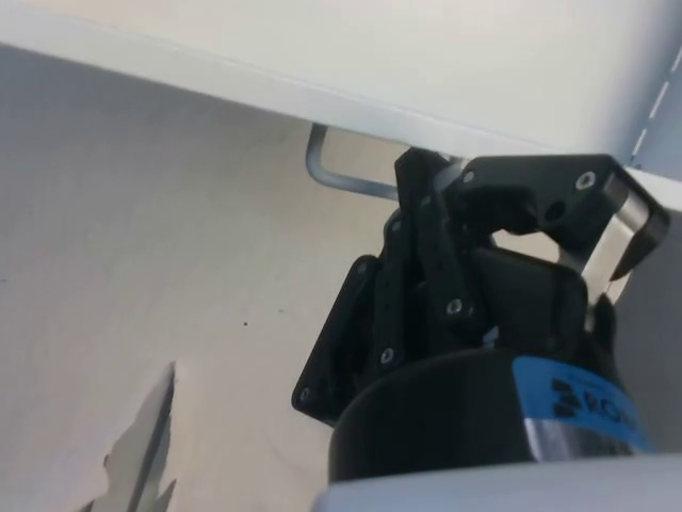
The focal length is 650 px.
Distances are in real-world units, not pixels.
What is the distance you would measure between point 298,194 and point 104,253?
0.537ft

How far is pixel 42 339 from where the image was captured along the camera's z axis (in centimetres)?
52.7

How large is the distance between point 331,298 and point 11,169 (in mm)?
278

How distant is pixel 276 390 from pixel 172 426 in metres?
0.10

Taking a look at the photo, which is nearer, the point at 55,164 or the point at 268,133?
the point at 55,164

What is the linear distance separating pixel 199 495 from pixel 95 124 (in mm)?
353

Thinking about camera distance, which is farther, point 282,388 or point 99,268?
point 282,388

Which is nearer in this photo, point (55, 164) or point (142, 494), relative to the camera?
point (55, 164)

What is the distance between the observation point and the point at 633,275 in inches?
27.00

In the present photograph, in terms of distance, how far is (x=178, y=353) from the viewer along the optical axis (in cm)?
56.7

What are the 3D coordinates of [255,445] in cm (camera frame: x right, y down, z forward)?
(-8.4, 17.0, 62.2)

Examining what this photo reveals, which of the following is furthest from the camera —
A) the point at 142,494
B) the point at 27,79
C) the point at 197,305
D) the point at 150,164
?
the point at 142,494

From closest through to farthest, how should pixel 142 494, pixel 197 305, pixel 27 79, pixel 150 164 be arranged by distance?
1. pixel 27 79
2. pixel 150 164
3. pixel 197 305
4. pixel 142 494

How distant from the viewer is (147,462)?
59.3 cm

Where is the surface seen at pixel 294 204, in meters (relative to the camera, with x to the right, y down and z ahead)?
(-0.041, -0.054, 0.553)

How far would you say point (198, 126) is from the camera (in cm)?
50.8

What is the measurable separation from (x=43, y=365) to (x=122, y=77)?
0.791ft

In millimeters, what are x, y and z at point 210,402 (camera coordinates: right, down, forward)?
(-121, 123, 592)

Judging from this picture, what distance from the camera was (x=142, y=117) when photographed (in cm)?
49.4

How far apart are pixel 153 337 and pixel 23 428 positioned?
0.425ft

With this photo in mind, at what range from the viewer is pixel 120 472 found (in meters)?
0.59

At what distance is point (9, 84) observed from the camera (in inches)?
18.12

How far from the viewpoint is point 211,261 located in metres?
0.55
